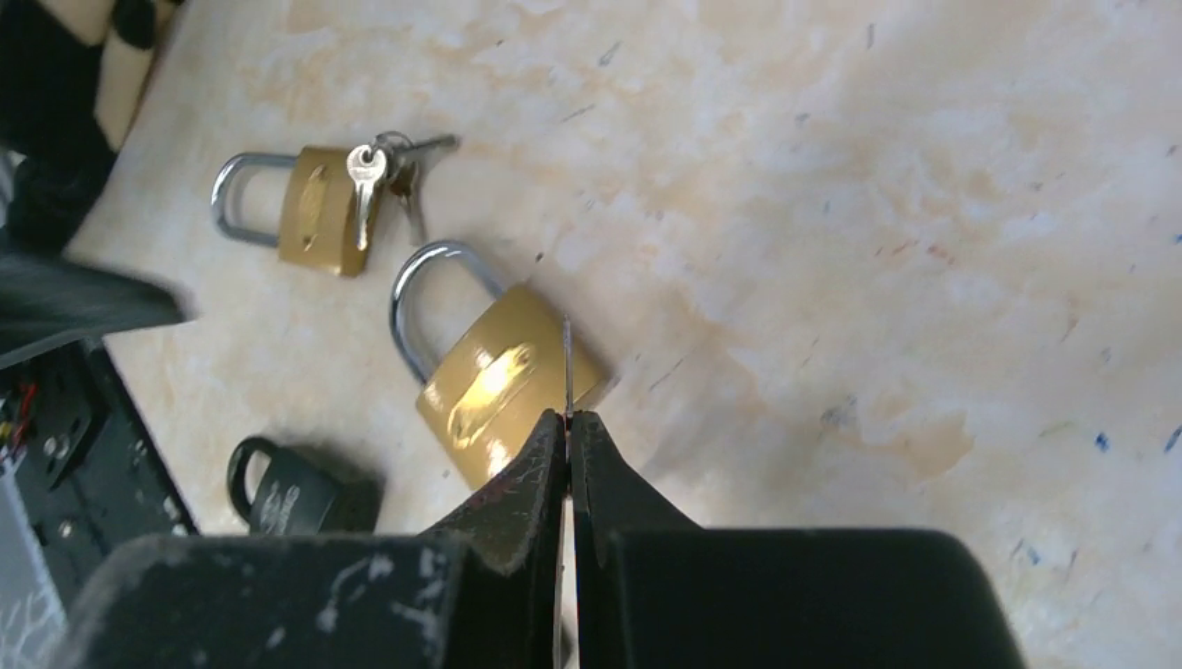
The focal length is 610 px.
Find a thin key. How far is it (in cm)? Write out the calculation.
Pixel: (367, 160)
Edge pixels: (366, 145), (366, 248)
Apparent size = 248 - 145 = 103 px
Physical size ≈ 4.4 cm
Distance from the camera = focal length * physical size / apparent size = 610 * 4.4 / 103 = 26.1 cm
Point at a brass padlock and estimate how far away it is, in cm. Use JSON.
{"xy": [494, 382], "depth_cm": 21.6}
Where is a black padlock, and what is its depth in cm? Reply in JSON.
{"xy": [305, 502], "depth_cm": 24.3}
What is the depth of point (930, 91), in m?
0.177
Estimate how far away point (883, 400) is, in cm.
17.6
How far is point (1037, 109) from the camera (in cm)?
16.5
